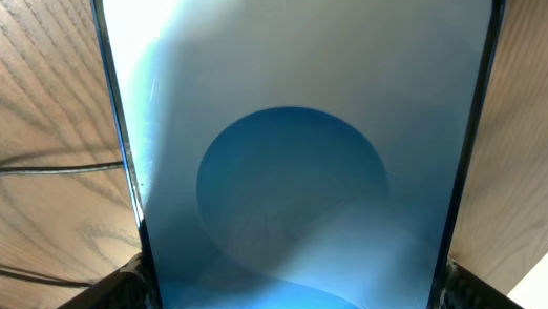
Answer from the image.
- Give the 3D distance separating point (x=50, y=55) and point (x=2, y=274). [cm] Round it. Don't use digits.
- Twenty-four centimetres.
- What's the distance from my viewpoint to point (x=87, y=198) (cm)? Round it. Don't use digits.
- Twenty-six centimetres.
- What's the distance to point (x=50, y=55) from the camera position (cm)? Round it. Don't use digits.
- Eighteen centimetres.
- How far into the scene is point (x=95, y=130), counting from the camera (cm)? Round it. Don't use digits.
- Twenty-two centimetres.
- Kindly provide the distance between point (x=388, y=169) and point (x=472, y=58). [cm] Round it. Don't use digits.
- Three centimetres.
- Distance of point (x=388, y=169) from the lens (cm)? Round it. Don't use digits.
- Eight centimetres.
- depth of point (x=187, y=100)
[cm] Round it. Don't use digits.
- Seven centimetres.
